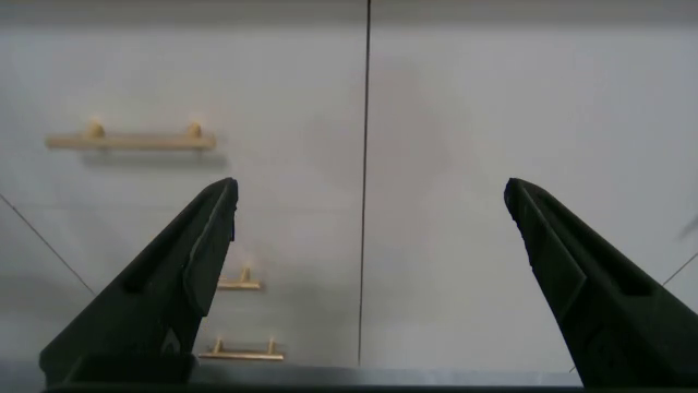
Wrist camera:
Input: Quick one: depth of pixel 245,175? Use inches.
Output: around 13.2 inches
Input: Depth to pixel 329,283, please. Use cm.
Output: around 46.8 centimeters
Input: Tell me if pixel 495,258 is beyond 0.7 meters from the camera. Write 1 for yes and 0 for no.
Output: 0
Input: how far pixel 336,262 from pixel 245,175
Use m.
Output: around 0.162 meters
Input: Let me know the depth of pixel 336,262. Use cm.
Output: around 43.3 centimeters
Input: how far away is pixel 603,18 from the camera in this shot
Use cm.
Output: around 22.4 centimeters
